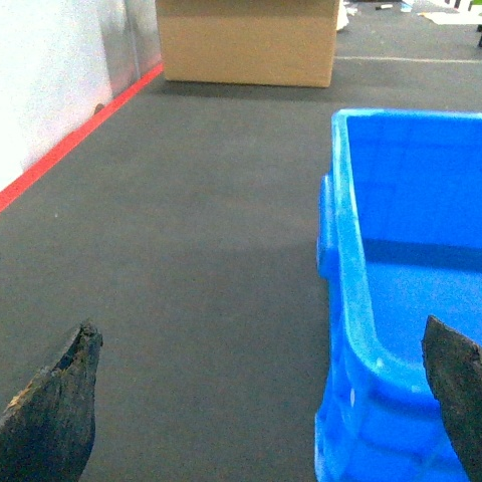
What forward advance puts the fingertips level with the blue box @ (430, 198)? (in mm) 345 mm.
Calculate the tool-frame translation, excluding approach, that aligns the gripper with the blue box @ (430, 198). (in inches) Move the gripper 8.7 in right and 4.3 in down.
